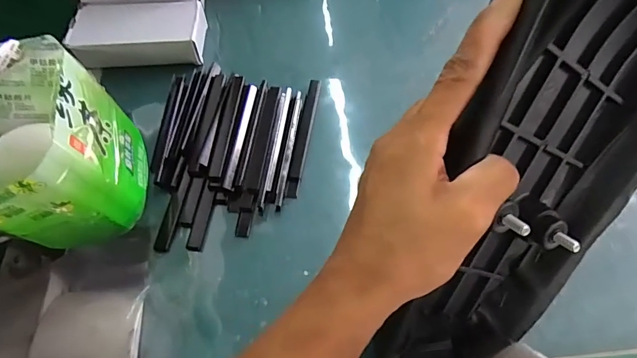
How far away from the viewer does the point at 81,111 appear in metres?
0.246

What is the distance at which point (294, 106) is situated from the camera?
381 millimetres

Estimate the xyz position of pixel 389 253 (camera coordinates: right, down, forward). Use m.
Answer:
(0.031, 0.032, 0.176)

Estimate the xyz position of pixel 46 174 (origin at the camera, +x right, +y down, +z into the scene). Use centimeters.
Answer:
(-14.3, -0.2, 21.6)

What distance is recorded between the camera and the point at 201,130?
36.6 cm

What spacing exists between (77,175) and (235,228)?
0.127m

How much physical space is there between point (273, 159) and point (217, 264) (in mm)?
97

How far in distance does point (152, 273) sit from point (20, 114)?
0.451 feet

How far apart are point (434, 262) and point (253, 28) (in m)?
0.390

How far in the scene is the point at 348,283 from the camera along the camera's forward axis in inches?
7.18

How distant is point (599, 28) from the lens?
8.33 inches

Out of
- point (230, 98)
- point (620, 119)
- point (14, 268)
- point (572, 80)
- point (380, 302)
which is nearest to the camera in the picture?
point (380, 302)

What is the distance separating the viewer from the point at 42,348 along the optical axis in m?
0.282

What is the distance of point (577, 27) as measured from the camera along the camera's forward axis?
20.5 centimetres

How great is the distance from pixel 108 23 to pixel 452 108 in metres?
0.407

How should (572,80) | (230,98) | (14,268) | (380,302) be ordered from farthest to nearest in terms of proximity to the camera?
(230,98) > (14,268) > (572,80) > (380,302)

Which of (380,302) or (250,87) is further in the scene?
(250,87)

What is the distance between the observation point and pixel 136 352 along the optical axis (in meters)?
0.281

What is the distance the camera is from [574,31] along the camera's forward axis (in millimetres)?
206

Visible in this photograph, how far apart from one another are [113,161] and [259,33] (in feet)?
0.880

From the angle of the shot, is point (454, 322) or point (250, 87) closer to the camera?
point (454, 322)

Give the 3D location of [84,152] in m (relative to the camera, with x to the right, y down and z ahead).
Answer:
(-0.135, -0.015, 0.237)

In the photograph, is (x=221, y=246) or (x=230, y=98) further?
(x=230, y=98)
